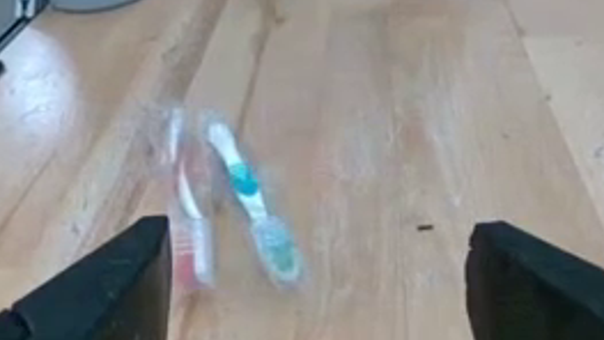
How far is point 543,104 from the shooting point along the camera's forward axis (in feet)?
1.50

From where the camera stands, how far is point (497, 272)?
0.316 ft

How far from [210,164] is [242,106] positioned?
0.225 feet

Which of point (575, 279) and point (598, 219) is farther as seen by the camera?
point (598, 219)

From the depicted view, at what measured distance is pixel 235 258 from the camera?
14.10 inches

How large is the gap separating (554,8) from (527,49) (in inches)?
3.10

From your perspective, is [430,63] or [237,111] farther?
[430,63]

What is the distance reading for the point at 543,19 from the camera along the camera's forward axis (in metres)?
0.56

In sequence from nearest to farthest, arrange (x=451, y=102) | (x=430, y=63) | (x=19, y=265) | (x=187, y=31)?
(x=19, y=265) < (x=451, y=102) < (x=430, y=63) < (x=187, y=31)

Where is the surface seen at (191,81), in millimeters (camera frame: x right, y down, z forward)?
(-79, -63, 520)

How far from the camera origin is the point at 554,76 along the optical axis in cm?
48.3

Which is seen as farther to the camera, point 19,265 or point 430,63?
point 430,63

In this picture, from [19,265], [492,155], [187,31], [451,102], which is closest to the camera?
[19,265]

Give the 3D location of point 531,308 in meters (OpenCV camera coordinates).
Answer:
(0.026, 0.016, 0.088)

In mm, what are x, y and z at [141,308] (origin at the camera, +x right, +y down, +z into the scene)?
(-19, 16, 85)

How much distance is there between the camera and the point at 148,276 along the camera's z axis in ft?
0.28

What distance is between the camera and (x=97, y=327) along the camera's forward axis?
2.78 inches

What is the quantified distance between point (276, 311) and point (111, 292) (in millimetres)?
253

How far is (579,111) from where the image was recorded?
446 millimetres

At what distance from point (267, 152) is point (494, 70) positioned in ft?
0.56

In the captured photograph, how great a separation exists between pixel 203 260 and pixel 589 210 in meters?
0.19

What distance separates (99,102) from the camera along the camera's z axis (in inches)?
19.85

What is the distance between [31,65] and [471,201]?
1.190 feet
